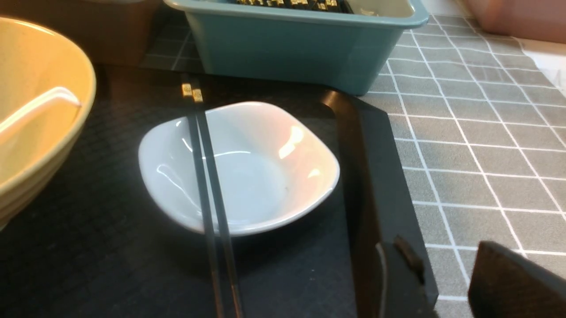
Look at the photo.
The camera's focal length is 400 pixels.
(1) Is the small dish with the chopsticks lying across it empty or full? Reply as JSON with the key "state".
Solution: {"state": "empty"}
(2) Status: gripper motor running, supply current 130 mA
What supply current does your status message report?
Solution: The reported supply current is 130 mA.
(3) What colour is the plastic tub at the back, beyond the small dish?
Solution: Teal, or blue-green
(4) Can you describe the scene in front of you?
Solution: A glossy dish sits on a black tray, with a pair of dark chopsticks resting across it. A yellowish bowl with a white utensil in it is on the left, and a plastic tub stands behind. To the right is a grey tiled surface with pale grid lines.
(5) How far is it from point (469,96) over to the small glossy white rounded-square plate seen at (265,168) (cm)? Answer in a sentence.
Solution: The distance is about 26.1 cm.
